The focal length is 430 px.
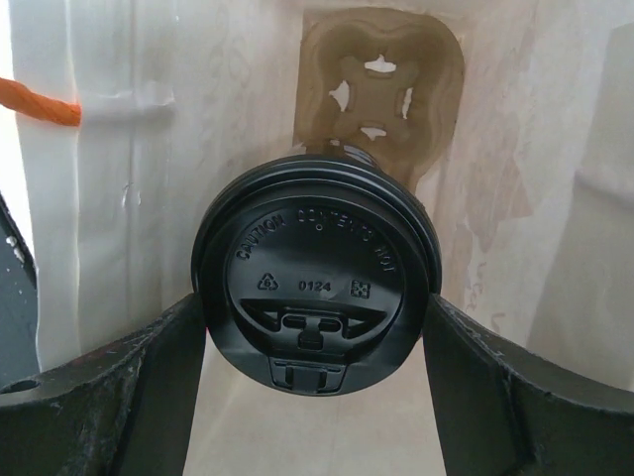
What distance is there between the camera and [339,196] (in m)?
0.128

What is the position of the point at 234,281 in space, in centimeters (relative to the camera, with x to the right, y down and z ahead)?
(-2.7, 1.4, 13.9)

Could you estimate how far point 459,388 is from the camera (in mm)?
105

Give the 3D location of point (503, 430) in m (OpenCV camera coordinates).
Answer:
(0.035, 0.037, 0.079)

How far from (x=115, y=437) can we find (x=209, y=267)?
0.217 ft

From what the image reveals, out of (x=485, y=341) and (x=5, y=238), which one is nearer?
(x=485, y=341)

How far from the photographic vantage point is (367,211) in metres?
0.128

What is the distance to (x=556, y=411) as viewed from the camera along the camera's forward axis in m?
0.062

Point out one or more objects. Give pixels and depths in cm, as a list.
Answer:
- lidded coffee cup [314, 249]: 13.4 cm

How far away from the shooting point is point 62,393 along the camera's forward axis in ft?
0.218

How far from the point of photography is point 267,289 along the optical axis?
5.50 inches

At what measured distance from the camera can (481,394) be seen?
0.090 meters

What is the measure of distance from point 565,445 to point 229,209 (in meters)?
0.105

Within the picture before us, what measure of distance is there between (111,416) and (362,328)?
0.275 feet

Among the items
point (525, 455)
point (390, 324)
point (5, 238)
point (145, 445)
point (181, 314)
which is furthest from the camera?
point (5, 238)

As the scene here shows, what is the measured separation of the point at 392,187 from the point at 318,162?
2.4 cm

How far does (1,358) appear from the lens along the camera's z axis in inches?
11.02

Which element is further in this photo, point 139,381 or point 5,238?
point 5,238
